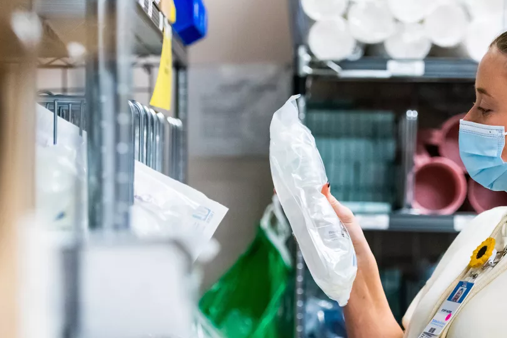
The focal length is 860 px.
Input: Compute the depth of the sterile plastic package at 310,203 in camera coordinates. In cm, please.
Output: 110.3 cm
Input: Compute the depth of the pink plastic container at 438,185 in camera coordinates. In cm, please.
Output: 179.1 cm
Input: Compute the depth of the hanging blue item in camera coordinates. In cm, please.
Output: 148.8 cm
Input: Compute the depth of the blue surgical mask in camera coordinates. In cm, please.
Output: 121.7 cm
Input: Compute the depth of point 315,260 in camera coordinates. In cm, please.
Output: 109.8 cm
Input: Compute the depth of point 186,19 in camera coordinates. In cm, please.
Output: 150.2 cm
